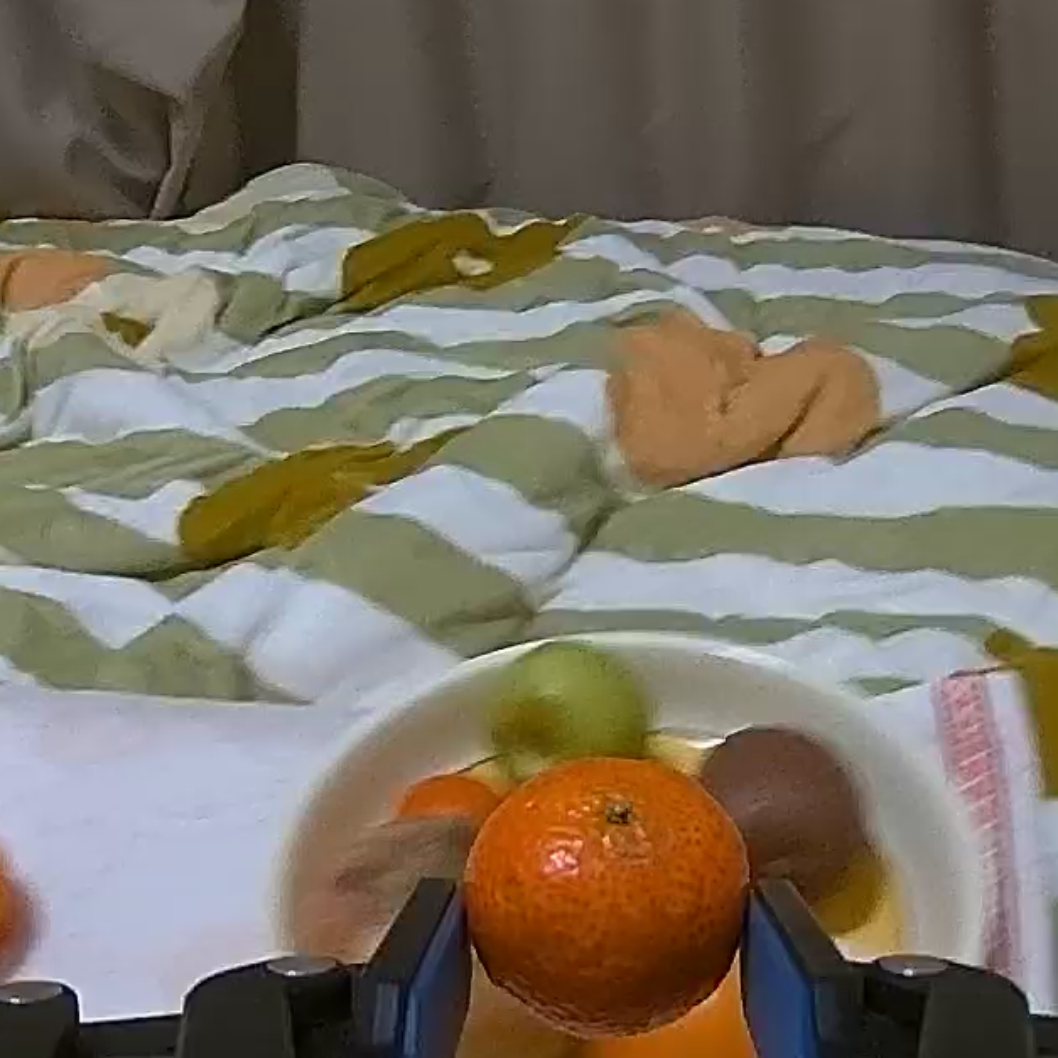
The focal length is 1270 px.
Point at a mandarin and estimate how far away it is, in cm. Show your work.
Position in the image: (611, 871)
Opposite edges: (605, 758), (605, 1036)
Size in the image = 1036 - 758 = 278 px
Physical size ~ 3.1 cm
Depth = focal length * physical size / size in the image = 1270 * 3.1 / 278 = 14.2 cm
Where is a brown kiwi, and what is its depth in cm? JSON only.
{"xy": [790, 795], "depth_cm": 34.6}
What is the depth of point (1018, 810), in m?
0.39
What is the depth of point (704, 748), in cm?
40.9
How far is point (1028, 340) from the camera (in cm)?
102.9
